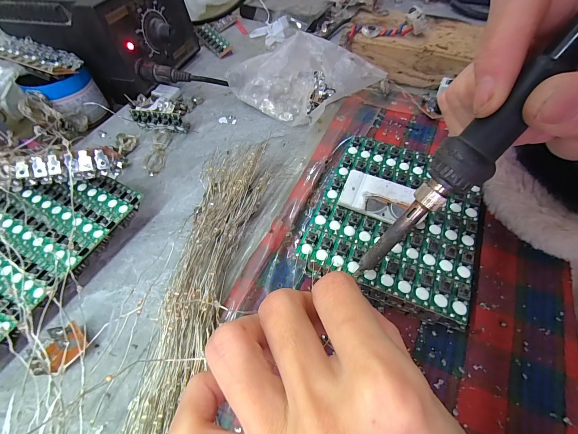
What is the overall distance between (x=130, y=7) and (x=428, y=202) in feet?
1.006

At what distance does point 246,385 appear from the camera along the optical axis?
8.5 cm

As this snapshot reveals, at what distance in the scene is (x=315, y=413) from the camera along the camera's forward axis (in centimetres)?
7.4

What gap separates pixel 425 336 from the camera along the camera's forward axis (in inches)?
6.42

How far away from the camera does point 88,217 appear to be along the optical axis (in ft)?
0.650

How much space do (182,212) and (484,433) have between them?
0.739ft

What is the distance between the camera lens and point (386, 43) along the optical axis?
0.292m

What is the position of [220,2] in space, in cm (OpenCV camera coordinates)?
(-9.0, -28.7, 39.2)

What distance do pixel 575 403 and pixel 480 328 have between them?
0.053 m

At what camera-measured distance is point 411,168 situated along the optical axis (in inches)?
7.82

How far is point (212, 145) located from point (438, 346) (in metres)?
0.233

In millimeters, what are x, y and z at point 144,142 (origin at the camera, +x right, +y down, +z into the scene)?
(-131, -68, 268)

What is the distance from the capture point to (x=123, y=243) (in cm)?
20.7

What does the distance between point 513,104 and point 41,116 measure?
329 mm

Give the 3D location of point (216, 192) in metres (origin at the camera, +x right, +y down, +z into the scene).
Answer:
(-0.053, -0.018, 0.215)

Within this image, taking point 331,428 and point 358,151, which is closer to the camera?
point 331,428

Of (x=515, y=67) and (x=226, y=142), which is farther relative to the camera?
(x=226, y=142)

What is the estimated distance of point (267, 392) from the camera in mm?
86

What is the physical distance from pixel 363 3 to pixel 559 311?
348mm

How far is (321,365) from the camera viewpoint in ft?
0.285

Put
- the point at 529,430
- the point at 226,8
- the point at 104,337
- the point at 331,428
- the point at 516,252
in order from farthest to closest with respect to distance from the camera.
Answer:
1. the point at 226,8
2. the point at 516,252
3. the point at 104,337
4. the point at 529,430
5. the point at 331,428

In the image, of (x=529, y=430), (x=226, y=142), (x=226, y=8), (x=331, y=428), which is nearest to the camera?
(x=331, y=428)

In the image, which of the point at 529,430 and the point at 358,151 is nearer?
the point at 529,430
